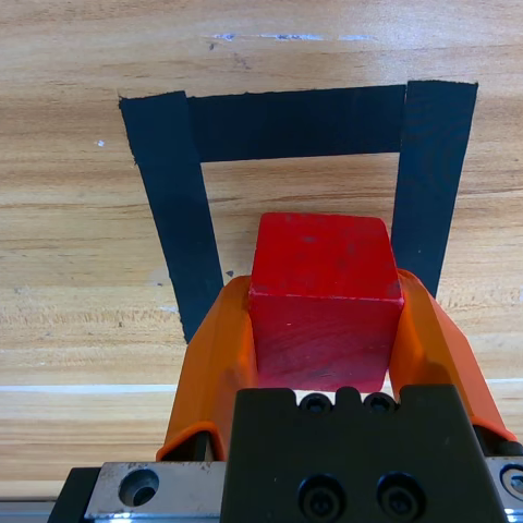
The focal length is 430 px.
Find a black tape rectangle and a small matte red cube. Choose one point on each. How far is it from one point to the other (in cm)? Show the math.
Black tape rectangle: at (330, 122), depth ~ 12.6 cm
Small matte red cube: at (326, 293), depth ~ 11.5 cm
Difference across the image ~ 5.0 cm
Depth difference = 12.6 - 11.5 = 1.1 cm
Straight-line distance = sqrt(difference across the image**2 + depth difference**2) = sqrt(5.0**2 + 1.1**2) = 5.1 cm
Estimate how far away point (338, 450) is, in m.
0.071
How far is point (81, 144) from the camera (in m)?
0.132
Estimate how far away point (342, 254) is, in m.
0.125
